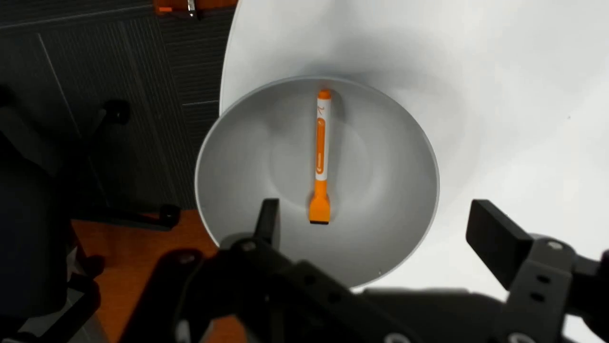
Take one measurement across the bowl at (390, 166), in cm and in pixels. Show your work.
Actual size ≈ 16.8 cm
Edge pixels: (205, 138), (435, 211)
Size in the image = √((435 - 205)² + (211 - 138)²) = 241 px
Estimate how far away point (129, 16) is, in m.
0.954
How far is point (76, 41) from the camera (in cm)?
99.7
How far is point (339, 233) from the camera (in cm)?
31.7
